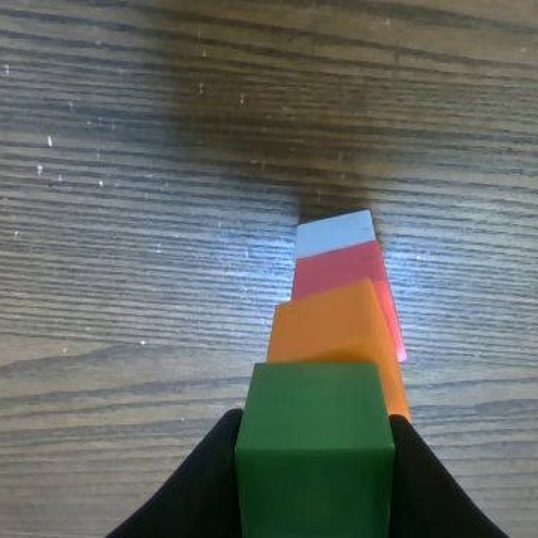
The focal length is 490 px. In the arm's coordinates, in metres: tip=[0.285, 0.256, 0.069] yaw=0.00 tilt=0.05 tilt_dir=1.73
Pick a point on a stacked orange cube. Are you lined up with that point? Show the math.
Stacked orange cube: at (329, 332)
Spot straight below the gripper: (320, 424)
Offset right in the image ≈ 0.001 m
Offset up in the image ≈ 0.013 m
Image right, in the arm's axes = (cos(yaw), sin(yaw)) = (cos(0.00), sin(0.00)) = (1.000, 0.000)
Image up, in the arm's axes = (-sin(yaw), cos(yaw)) = (0.000, 1.000)
Move = offset right × image right + offset up × image up = 0.001 × (1.000, 0.000) + 0.013 × (0.000, 1.000) = (0.001, 0.013) m
Goal = tip + move = (0.285, 0.256) + (0.001, 0.013) = (0.286, 0.269) m
Length of the move = √(0.001² + 0.013²) = 0.013 m
Lined up (within 0.02 m)? 0.013 < 0.02, so yes
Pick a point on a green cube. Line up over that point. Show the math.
Green cube: at (310, 411)
Spot straight below the gripper: (320, 424)
Offset right in the image ≈ -0.002 m
Offset up in the image ≈ 0.012 m
Image right, in the arm's axes = (cos(yaw), sin(yaw)) = (cos(0.00), sin(0.00)) = (1.000, 0.000)
Image up, in the arm's axes = (-sin(yaw), cos(yaw)) = (0.000, 1.000)
Move = offset right × image right + offset up × image up = -0.002 × (1.000, 0.000) + 0.012 × (0.000, 1.000) = (-0.002, 0.012) m
Goal = tip + move = (0.285, 0.256) + (-0.002, 0.012) = (0.283, 0.268) m
Length of the move = √((-0.002)² + 0.012²) = 0.012 m
Lined up to begin with (within 0.02 m)? 0.012 < 0.02, so yes
